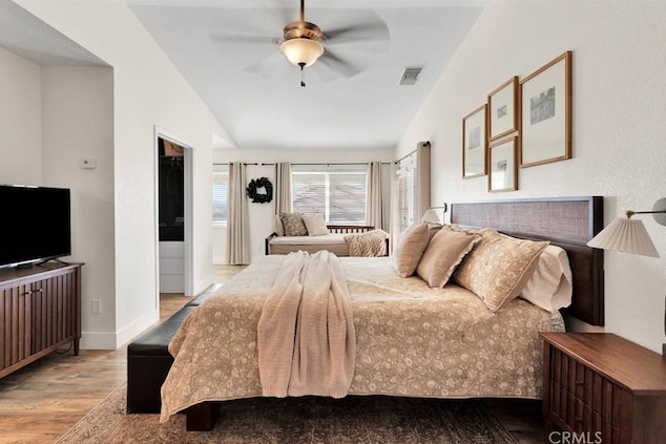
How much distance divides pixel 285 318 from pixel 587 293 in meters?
1.53

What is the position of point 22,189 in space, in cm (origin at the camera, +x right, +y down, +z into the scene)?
(-217, -23, 247)

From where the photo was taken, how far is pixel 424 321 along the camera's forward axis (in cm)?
182

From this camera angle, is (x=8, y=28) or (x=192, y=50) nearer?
(x=8, y=28)

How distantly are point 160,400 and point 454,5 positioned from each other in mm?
3617

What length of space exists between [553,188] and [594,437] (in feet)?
4.29

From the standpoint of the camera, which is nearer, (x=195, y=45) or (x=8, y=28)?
(x=8, y=28)

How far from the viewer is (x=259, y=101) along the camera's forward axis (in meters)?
4.90

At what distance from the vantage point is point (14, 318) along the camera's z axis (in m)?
2.26

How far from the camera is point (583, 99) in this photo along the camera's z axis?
1852 mm

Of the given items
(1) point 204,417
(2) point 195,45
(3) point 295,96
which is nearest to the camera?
(1) point 204,417

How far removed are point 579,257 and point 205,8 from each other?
3.34m

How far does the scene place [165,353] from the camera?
1989mm

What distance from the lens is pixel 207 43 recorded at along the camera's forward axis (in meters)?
3.56

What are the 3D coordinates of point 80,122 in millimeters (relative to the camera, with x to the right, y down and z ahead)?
(-2094, -827, 2939)

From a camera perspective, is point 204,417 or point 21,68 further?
point 21,68

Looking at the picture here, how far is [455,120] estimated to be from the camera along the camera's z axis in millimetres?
3705

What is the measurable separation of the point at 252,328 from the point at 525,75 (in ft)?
7.76

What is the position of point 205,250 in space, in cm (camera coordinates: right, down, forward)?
(-184, 41, 511)

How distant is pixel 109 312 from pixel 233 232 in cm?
420

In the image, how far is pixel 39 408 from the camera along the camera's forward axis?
2077 millimetres

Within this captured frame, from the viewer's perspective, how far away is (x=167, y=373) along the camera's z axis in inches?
78.6

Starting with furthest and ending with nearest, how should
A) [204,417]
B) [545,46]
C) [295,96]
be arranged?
[295,96] > [545,46] > [204,417]
